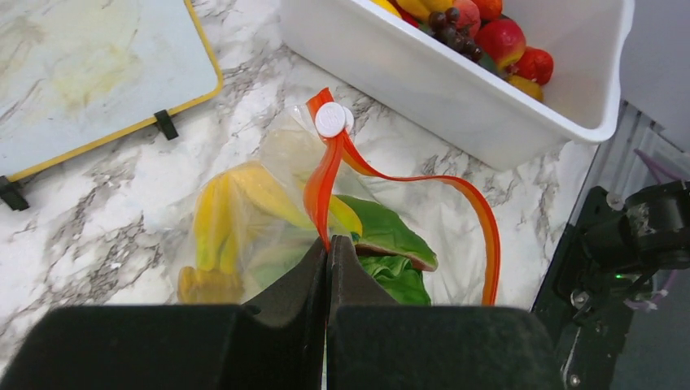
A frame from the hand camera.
Input: Point <288, 110> is how far from the camera? Tell me briefly.
Output: Around 17.3 inches.
Input: distance camera point <608, 366>
Tell me briefly.
Output: Roughly 16.9 inches.
Input: In this picture, how far from the camera is point <118, 219>? Tell me briefly.
Output: The depth is 13.9 inches.
Input: depth of point <373, 32>
Tell me briefly.
Output: Its depth is about 14.6 inches.
Input: Does point <113, 151> sit beyond the 8.2 inches mark from the camera? (Y/N)
Output: Y.
